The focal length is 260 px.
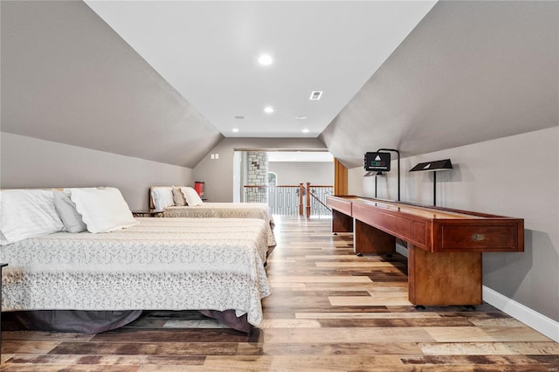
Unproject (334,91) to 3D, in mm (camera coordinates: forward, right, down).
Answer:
(3467, 734, -1253)

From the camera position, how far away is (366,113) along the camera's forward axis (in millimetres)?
3777

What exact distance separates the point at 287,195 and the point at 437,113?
24.3 feet

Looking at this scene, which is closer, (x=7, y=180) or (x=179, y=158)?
(x=7, y=180)

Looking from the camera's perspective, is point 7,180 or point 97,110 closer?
point 7,180

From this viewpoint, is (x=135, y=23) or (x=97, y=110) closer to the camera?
(x=135, y=23)

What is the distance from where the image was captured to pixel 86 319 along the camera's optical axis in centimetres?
184

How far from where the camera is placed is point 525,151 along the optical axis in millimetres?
1959

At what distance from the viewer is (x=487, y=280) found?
2.34 m

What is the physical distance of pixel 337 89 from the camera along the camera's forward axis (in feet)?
11.2

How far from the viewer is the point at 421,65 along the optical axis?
88.7 inches

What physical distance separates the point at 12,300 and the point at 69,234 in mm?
516

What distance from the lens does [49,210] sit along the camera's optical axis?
215cm

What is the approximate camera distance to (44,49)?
1.85 meters

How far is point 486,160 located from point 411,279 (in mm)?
1246

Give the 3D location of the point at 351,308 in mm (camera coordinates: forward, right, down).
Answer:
(2166, 595, 1014)

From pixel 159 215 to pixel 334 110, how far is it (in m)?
3.30

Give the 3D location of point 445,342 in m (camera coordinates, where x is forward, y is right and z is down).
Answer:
(1.72, 1.09, 1.03)

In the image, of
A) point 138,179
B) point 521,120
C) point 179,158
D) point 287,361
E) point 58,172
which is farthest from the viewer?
point 179,158

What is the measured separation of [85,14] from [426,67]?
266 centimetres

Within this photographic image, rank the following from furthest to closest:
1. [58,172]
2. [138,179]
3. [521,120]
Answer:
[138,179]
[58,172]
[521,120]

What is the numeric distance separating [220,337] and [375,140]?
3661 mm

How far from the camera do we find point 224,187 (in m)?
6.74
